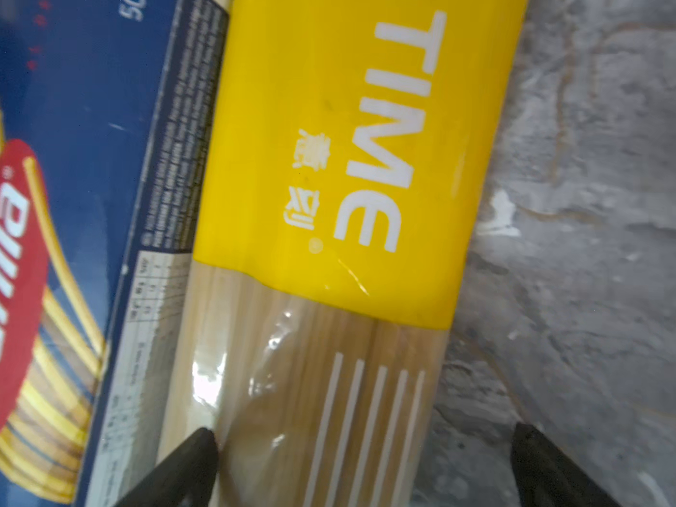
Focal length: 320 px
end effector to the narrow spaghetti box @ (84, 160) axial = 1 inch.
in-plane offset from the gripper's centerline to the narrow spaghetti box @ (84, 160) = Left: 3 inches and up: 3 inches.
